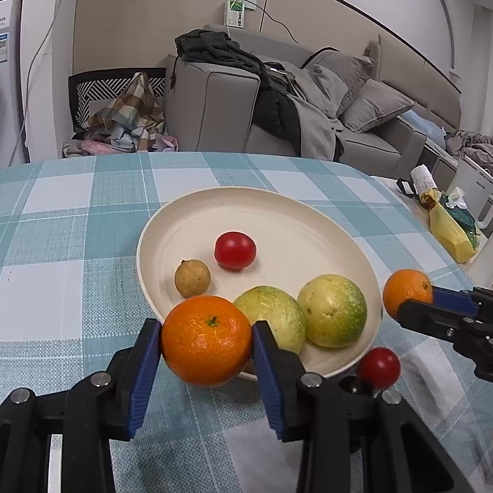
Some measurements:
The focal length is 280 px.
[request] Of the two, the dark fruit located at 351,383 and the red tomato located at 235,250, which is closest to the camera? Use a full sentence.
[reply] Between the dark fruit located at 351,383 and the red tomato located at 235,250, the one closer to the camera is the dark fruit.
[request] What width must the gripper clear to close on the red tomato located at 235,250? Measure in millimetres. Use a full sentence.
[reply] For the red tomato located at 235,250, the width is 36 millimetres.
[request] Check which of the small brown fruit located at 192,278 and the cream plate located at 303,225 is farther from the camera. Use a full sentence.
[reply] Between the small brown fruit located at 192,278 and the cream plate located at 303,225, the greater distance from the camera belongs to the cream plate.
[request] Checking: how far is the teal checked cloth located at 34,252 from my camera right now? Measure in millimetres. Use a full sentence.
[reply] The depth of the teal checked cloth located at 34,252 is 236 millimetres.
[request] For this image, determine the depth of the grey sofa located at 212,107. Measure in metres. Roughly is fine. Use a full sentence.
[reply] From where the picture was taken, the grey sofa located at 212,107 is about 0.90 metres away.
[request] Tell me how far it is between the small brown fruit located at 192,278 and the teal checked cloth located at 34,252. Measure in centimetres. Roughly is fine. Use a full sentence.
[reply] The real-world distance between the small brown fruit located at 192,278 and the teal checked cloth located at 34,252 is approximately 16 centimetres.
